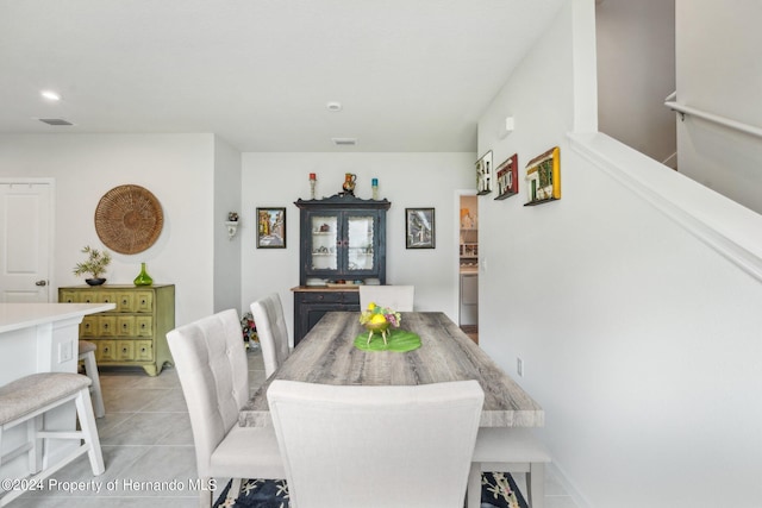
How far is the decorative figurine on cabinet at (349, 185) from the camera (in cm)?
429.3
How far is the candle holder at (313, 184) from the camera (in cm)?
436.3
